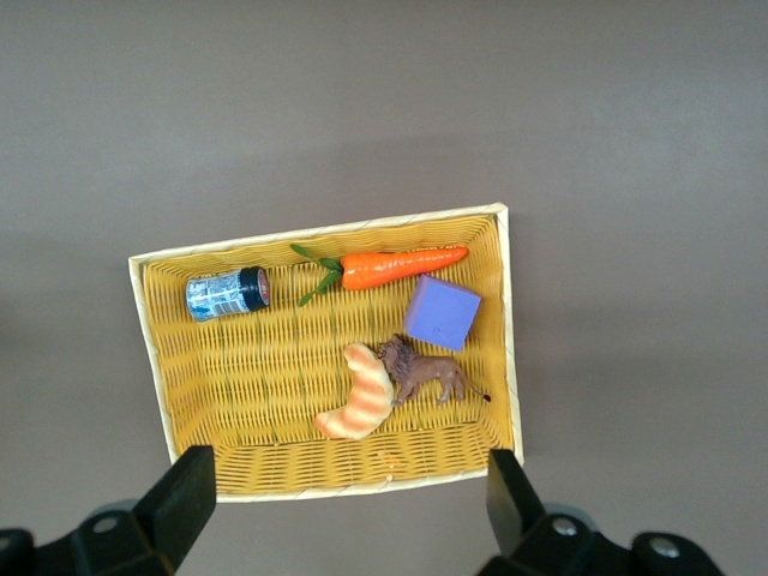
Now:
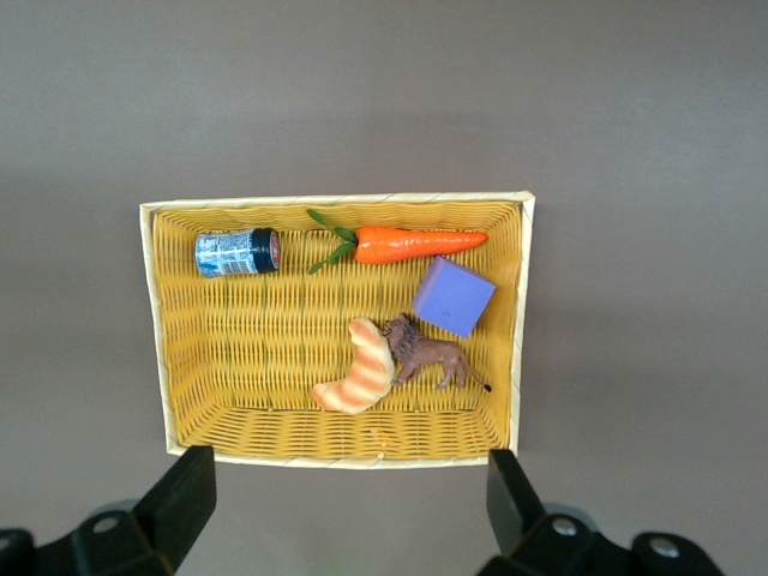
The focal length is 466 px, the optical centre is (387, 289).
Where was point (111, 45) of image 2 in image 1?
[87, 109]
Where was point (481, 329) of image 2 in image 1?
[474, 340]
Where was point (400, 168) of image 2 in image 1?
[376, 194]
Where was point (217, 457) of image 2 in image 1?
[227, 497]
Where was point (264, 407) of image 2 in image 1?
[270, 442]
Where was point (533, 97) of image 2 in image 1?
[495, 113]
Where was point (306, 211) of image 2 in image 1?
[290, 246]
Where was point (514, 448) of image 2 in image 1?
[519, 454]
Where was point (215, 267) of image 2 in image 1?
[207, 309]
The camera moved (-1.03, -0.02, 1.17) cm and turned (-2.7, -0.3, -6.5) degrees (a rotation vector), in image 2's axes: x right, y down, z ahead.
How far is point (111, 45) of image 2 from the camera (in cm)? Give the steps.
Same point in image 1: (87, 109)
Lens distortion: small
With the camera's turn undone = (87, 109) rotated by (2.7, 0.3, 6.5) degrees = (108, 50)
Parallax in y = 50 - 45 = 5 px, too small to triangulate
Depth ≈ 49.4 cm
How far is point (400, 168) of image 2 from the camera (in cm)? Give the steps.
Same point in image 1: (376, 194)
Lens distortion: small
With the camera's turn undone = (376, 194) rotated by (2.7, 0.3, 6.5) degrees = (391, 170)
Parallax in x = 391 - 400 = -9 px, too small to triangulate
Depth ≈ 50.9 cm
